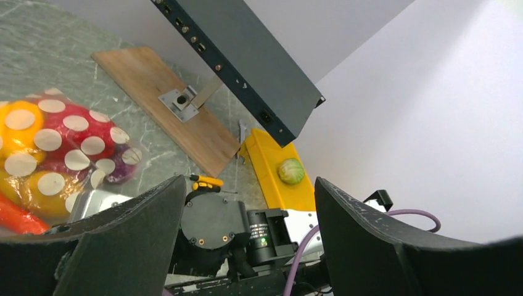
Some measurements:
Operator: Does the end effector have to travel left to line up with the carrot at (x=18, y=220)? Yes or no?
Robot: yes
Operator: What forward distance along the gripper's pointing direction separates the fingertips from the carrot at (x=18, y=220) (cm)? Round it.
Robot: 6 cm
